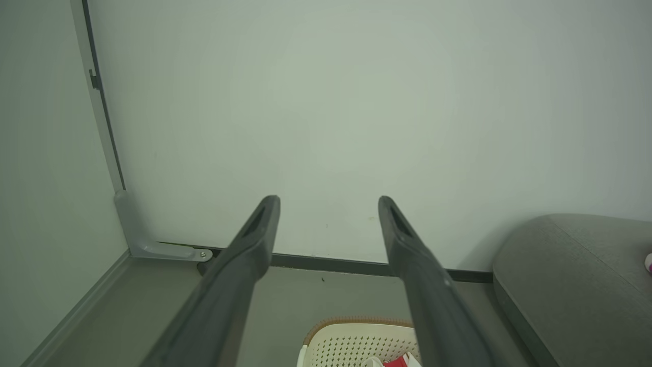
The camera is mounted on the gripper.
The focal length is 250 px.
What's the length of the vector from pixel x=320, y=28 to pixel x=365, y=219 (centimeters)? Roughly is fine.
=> Roughly 46 cm in a straight line.
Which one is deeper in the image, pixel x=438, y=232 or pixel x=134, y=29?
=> Farther: pixel x=438, y=232
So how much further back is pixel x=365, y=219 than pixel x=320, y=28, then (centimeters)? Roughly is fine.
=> Pixel x=365, y=219 is farther by 22 cm.
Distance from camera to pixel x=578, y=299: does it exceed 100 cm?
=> no
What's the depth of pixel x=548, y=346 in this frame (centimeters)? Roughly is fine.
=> The depth is 52 cm.
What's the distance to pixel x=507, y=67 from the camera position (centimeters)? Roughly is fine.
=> Approximately 50 cm.
